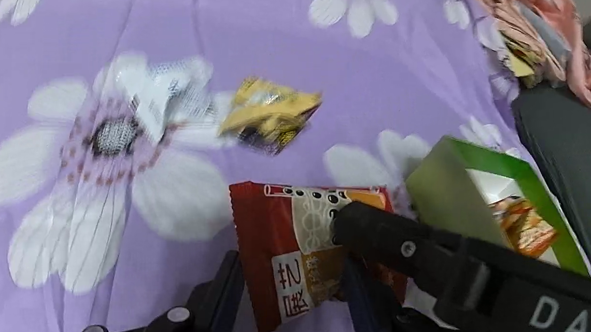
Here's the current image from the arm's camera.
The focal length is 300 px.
Operator: The open green cardboard box located at 515,178 is the target. Does the white-and-silver packet located at 168,91 need to go farther from the camera or closer to it to reach it? Select one.
a: closer
b: farther
Robot: b
Operator: Quick check: is the crumpled yellow snack packet located at 269,116 less than 100 mm wide?
a: Yes
b: No
Robot: a
Operator: The open green cardboard box located at 515,178 is where the crumpled yellow snack packet located at 269,116 needs to go. Does it have to move closer to the camera or farther from the camera?
a: closer
b: farther
Robot: b
Operator: So in this shot, is the white-and-silver packet located at 168,91 right or left of the crumpled yellow snack packet located at 269,116?
a: right
b: left
Robot: b
